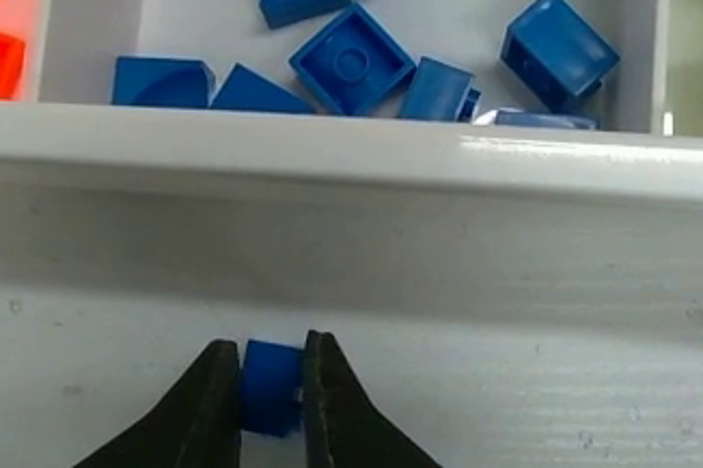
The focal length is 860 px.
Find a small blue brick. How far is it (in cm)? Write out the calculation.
Pixel: (350, 65)
Edge pixels: (317, 98), (387, 34)
Span in pixels = √((387 − 317)² + (98 − 34)²) = 95 px
Actual span ≈ 1.6 cm
Distance = focal length × actual span / span in pixels = 860 × 1.6 / 95 = 14.5 cm
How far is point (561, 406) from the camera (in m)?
0.15
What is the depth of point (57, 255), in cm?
16.4
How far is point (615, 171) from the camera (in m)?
0.09
